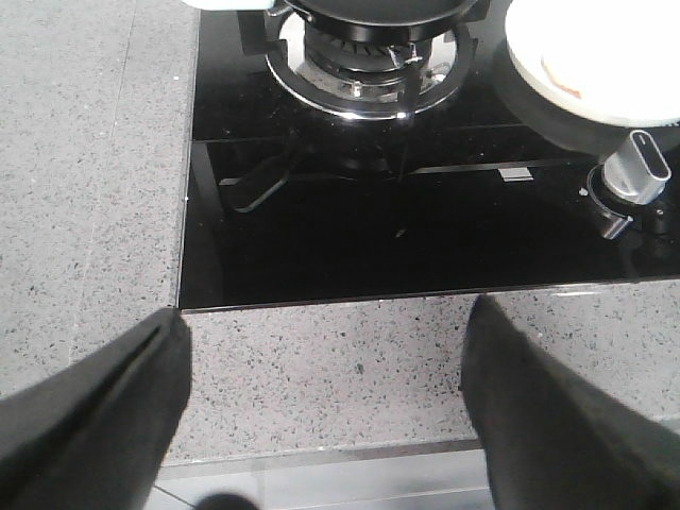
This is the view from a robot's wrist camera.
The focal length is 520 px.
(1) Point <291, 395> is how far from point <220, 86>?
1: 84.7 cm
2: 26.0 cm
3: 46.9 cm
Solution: 2
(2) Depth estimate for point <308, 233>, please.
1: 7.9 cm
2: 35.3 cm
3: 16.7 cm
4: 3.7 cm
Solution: 2
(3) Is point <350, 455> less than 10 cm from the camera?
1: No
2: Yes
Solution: 1
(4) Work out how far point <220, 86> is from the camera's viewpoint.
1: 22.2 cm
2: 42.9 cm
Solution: 2
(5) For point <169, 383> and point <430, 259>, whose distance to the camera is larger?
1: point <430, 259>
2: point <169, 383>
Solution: 1
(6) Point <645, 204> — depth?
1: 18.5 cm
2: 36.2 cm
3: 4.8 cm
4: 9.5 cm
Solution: 2
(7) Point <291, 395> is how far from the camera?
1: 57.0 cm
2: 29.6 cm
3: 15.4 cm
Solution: 2
